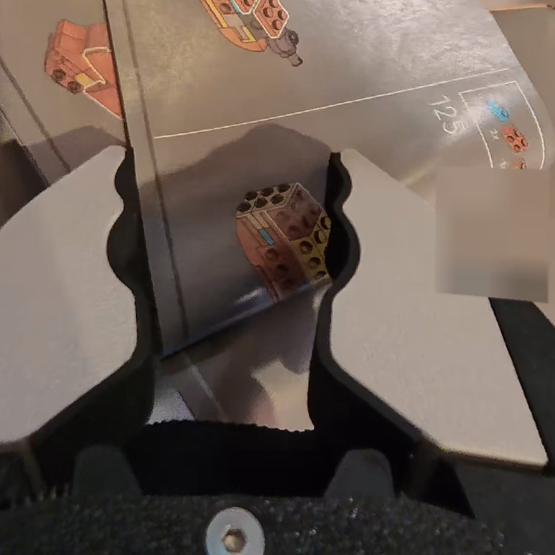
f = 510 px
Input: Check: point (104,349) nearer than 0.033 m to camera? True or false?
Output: False
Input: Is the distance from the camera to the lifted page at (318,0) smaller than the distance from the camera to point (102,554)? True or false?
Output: False
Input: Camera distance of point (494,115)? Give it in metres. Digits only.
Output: 0.160
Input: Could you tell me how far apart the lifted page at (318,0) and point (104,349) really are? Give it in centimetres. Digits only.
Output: 13.4
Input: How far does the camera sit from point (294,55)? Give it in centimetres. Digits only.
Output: 15.0
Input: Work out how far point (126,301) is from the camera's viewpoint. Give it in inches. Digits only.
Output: 3.2
